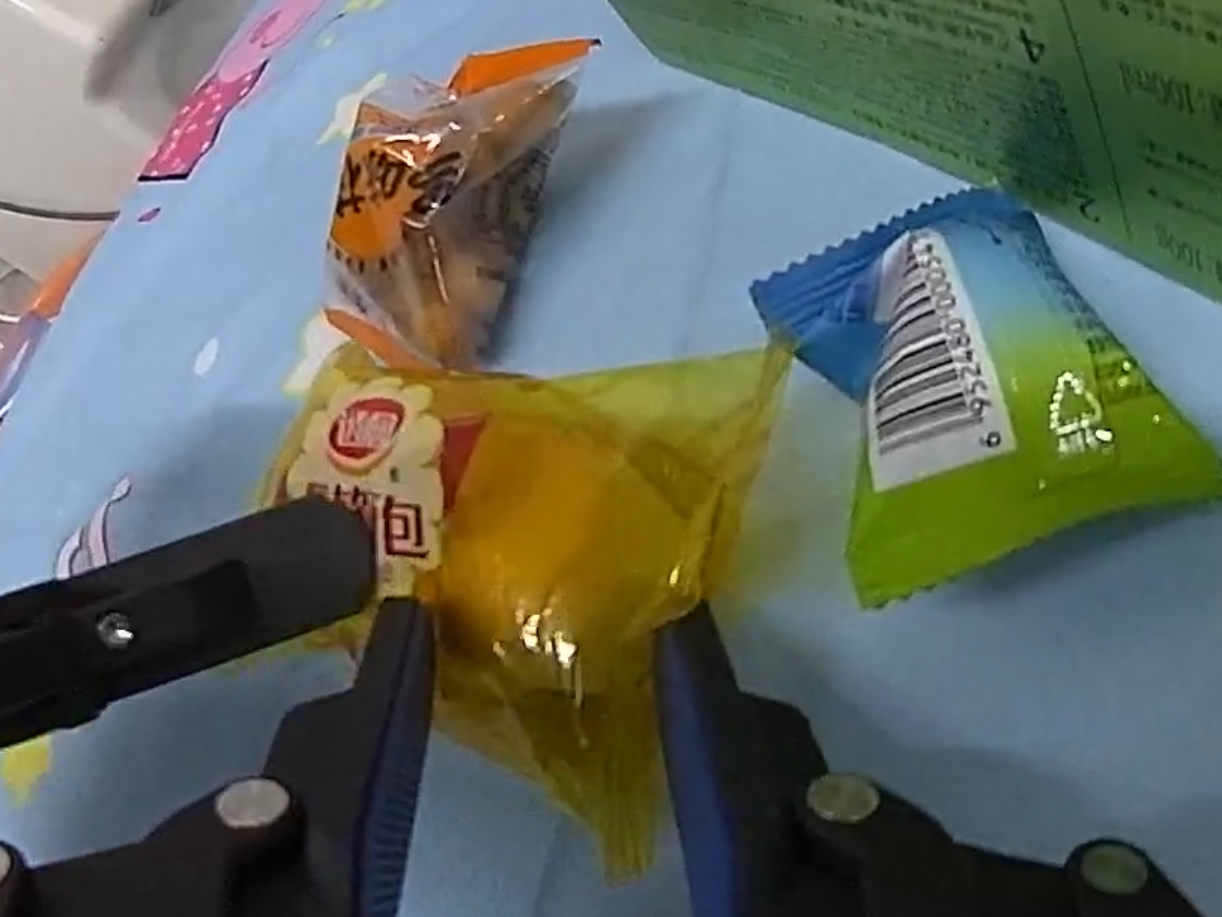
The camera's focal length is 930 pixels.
1. A rope from the camera is just long enough to reach the orange packet @ [441, 215]. Would it reach the blue-green packet @ [982, 394] too?
A. yes
B. no
A.
2. If a text caption were centered exactly between the orange packet @ [441, 215] and the blue-green packet @ [982, 394], on which side of the caption would the blue-green packet @ [982, 394] be: left or right?
A. left
B. right
B.
3. Which of the blue-green packet @ [982, 394] or the orange packet @ [441, 215] would come nearer the other if slid leftward in the camera's view?
A. the blue-green packet
B. the orange packet
A.
